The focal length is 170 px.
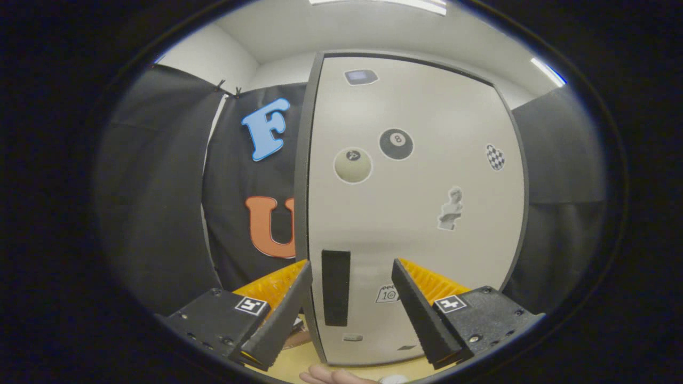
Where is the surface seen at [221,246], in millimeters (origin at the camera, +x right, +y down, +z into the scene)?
(-572, 251, 626)

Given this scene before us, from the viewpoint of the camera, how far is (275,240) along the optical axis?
0.616 meters

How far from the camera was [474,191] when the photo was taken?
19.5 centimetres

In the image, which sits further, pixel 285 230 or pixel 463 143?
pixel 285 230

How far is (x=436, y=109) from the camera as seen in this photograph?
0.194m

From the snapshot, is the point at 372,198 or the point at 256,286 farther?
the point at 372,198

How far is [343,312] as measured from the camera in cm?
19.0

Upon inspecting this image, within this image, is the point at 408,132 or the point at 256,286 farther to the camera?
the point at 408,132

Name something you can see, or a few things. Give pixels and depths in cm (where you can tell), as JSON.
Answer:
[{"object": "small tag", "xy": [388, 295], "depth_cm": 19.2}, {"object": "pale ball", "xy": [353, 165], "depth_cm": 19.1}, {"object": "black cloth wall", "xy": [160, 214]}, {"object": "statue bust", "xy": [451, 208], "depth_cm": 19.4}, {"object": "checkered heart", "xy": [495, 158]}]

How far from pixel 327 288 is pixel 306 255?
5.7 cm

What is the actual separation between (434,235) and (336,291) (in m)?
0.146

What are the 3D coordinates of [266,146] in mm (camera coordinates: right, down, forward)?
(-337, -255, 654)

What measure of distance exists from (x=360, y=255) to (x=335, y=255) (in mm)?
29

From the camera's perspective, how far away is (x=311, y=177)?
19.0cm

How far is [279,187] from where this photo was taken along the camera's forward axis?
0.636 meters

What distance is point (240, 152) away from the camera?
2.145ft

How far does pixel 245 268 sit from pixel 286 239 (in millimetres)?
275

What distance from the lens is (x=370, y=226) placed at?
0.192 metres
